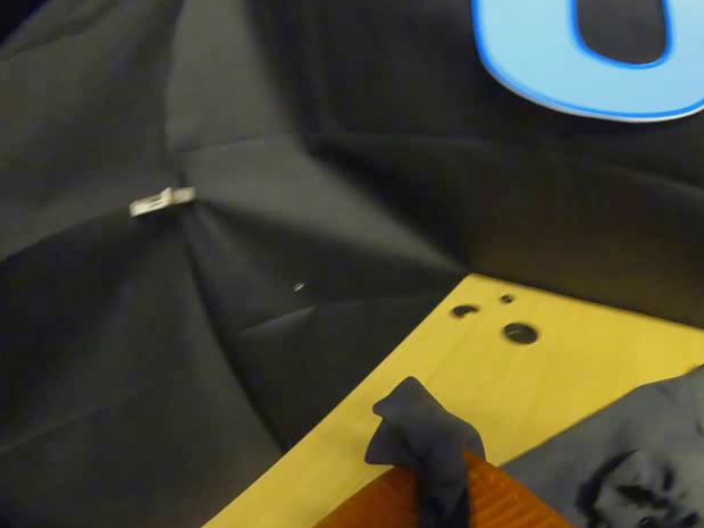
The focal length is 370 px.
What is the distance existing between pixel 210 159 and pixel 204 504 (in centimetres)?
75.4

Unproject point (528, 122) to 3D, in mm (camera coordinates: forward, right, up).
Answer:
(368, 196, 200)

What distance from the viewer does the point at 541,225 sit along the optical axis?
1.499ft

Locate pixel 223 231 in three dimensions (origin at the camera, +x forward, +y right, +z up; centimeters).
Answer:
(59.9, -22.4, 6.7)

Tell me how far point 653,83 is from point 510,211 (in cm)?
28.7

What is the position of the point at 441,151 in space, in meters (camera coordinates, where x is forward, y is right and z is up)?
(0.472, 0.115, 0.179)

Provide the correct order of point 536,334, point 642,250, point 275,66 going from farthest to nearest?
1. point 275,66
2. point 536,334
3. point 642,250

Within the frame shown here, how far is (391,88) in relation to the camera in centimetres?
44.9

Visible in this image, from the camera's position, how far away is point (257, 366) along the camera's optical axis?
2.107 ft

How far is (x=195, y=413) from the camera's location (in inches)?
23.00

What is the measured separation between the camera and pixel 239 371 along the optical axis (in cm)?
62.8

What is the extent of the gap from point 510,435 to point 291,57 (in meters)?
0.683

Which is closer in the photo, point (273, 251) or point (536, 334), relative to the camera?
point (536, 334)

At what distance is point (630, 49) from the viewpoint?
0.233m

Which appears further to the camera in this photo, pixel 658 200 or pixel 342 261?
pixel 342 261

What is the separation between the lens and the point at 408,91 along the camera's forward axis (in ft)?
1.439

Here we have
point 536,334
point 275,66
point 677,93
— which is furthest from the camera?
point 275,66

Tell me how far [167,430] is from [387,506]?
637 mm

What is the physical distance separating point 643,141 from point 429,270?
42.9 cm

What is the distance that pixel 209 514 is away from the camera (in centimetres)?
57.2

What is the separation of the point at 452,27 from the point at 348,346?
2.069 ft

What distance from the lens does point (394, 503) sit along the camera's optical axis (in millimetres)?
92

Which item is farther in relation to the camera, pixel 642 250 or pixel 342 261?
pixel 342 261
